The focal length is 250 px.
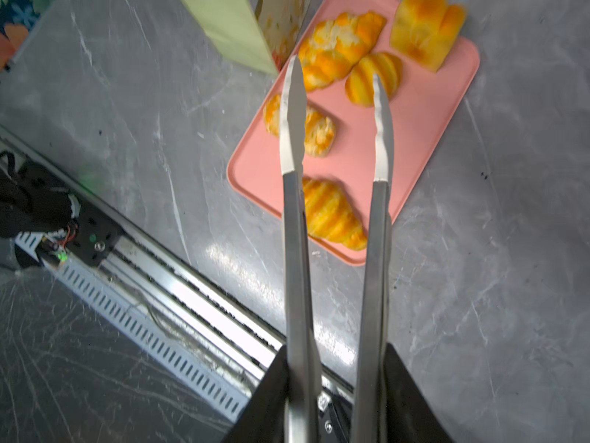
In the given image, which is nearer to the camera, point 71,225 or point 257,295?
point 257,295

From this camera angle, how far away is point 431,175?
0.360 meters

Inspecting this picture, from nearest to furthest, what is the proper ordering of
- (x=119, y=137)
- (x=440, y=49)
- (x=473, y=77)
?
(x=440, y=49) < (x=473, y=77) < (x=119, y=137)

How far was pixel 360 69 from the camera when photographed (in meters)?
0.356

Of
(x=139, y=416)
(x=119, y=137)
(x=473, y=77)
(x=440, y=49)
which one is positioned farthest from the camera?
(x=119, y=137)

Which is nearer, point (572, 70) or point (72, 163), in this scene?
point (572, 70)

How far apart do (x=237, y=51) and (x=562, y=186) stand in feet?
1.760

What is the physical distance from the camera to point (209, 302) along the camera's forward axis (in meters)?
0.422

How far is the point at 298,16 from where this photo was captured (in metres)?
0.396

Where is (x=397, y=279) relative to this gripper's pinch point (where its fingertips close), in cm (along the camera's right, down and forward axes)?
(14.4, 3.6, 26.9)

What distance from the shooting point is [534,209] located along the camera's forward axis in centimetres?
32.6

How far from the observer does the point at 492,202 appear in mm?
340

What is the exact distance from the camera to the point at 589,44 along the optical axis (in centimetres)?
31.8

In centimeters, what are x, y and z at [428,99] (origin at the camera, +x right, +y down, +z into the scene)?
(21.3, -18.3, 36.3)

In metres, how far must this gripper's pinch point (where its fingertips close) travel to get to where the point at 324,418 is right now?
0.359

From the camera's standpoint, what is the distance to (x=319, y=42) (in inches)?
14.56

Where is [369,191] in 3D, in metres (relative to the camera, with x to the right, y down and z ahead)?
(0.119, -0.044, 0.376)

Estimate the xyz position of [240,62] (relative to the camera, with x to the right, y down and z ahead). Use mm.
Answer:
(-86, -246, 423)

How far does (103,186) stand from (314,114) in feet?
1.211

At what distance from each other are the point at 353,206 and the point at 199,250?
256 millimetres

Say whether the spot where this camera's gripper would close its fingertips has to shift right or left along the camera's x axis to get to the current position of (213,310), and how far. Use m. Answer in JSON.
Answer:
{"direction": "left", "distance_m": 0.137}

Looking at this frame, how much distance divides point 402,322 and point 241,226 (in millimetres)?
286

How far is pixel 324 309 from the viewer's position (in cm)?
38.4

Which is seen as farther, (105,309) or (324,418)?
(105,309)

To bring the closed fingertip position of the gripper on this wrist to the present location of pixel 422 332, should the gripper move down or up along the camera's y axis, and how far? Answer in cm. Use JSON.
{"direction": "down", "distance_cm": 10.8}

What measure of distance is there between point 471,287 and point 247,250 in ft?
1.146

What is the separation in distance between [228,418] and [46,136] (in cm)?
52.6
